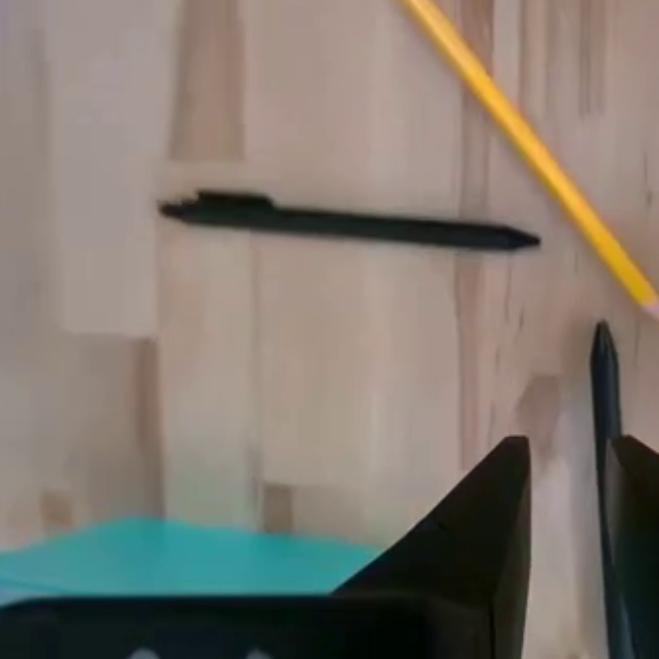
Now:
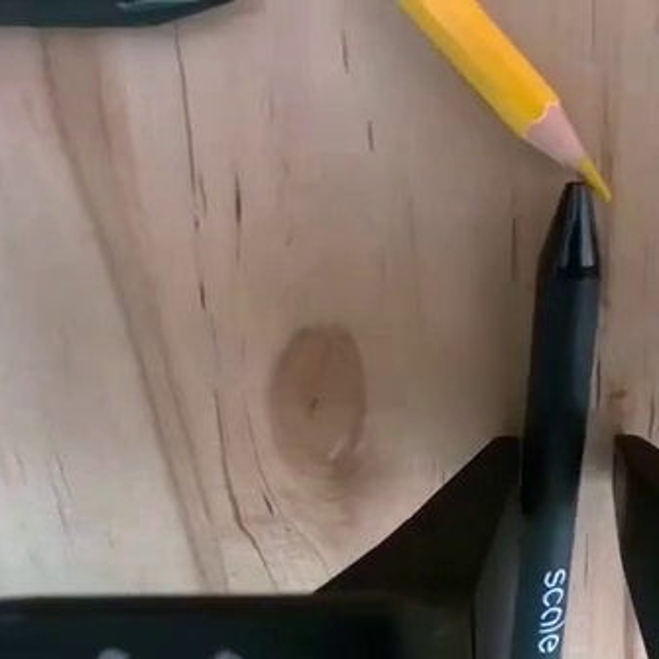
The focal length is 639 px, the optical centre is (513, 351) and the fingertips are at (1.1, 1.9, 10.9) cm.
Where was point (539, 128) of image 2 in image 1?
[650, 308]
